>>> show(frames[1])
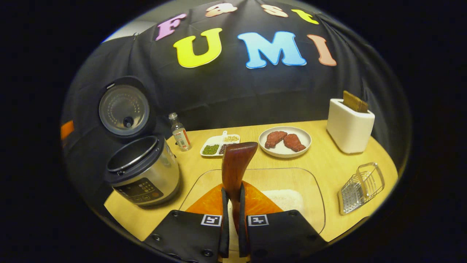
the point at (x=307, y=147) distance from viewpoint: 34 cm
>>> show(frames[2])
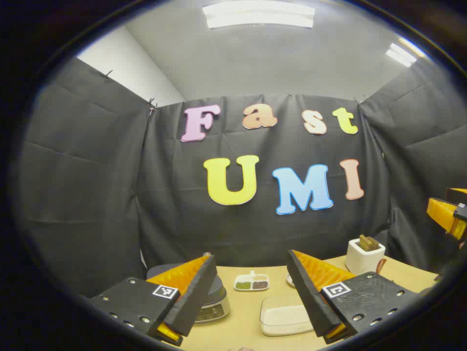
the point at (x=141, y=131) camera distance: 119 cm
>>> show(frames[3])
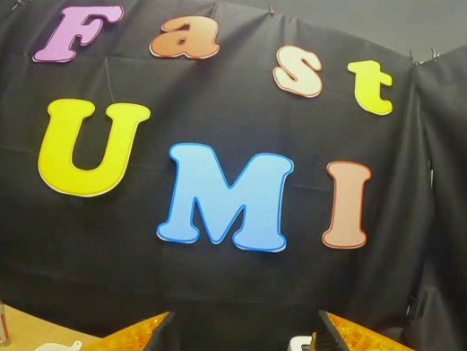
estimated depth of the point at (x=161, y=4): 95 cm
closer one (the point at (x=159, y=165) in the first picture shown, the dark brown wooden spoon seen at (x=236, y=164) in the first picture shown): The dark brown wooden spoon seen at (x=236, y=164) in the first picture shown
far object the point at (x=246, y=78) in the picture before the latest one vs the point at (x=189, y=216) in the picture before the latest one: The point at (x=246, y=78) in the picture before the latest one
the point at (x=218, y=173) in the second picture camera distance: 100 cm
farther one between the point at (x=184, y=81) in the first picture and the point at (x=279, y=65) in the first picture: The point at (x=184, y=81) in the first picture
